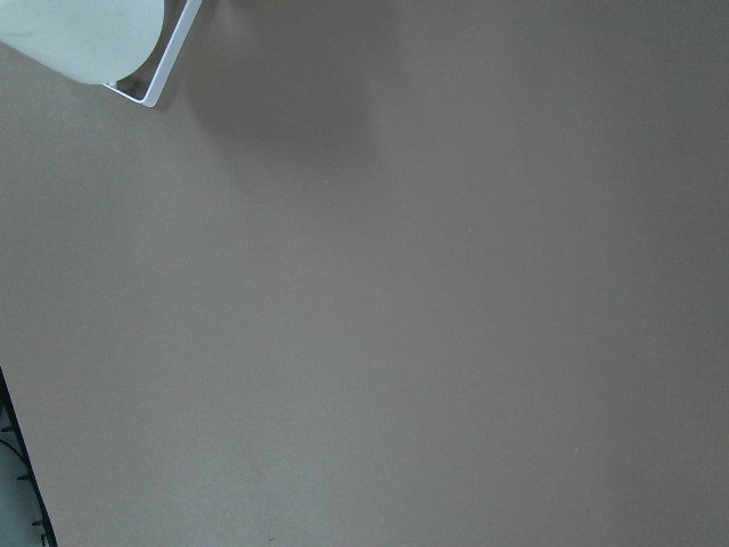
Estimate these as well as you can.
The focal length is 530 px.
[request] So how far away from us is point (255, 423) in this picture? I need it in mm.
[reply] 367mm or so.
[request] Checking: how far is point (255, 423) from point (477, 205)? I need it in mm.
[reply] Somewhere around 211mm.
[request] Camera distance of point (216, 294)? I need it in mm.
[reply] The depth is 360mm.
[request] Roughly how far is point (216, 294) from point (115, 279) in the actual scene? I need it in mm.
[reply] Estimated: 72mm.
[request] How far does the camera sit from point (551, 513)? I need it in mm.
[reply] About 357mm from the camera.
